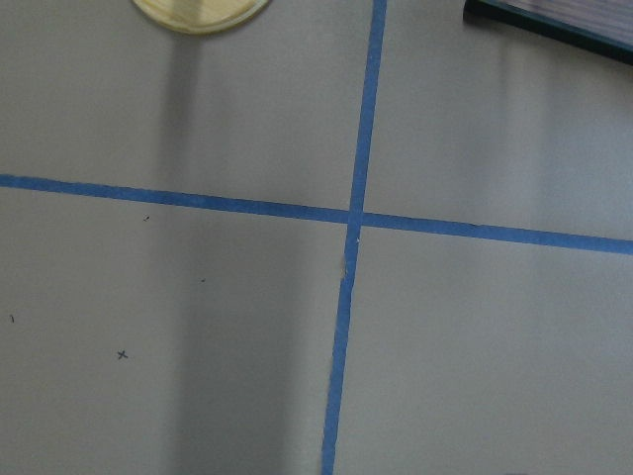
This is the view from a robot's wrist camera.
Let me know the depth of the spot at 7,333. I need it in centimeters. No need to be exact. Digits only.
36
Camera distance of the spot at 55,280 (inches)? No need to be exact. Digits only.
14
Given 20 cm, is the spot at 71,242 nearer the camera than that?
nope
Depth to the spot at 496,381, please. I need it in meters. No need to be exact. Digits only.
0.34
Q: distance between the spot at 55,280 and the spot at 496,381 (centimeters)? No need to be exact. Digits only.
34
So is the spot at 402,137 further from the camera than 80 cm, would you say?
nope
